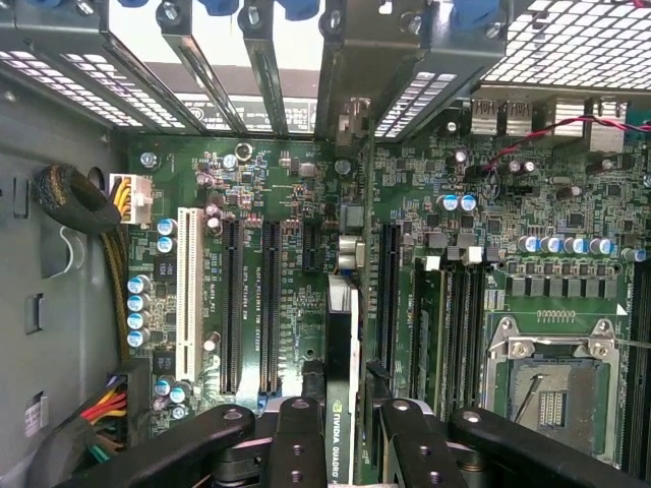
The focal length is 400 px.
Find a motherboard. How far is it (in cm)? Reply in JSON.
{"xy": [489, 266], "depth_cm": 20.3}
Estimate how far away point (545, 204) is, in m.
0.216
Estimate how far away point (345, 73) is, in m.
0.121
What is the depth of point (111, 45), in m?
0.106
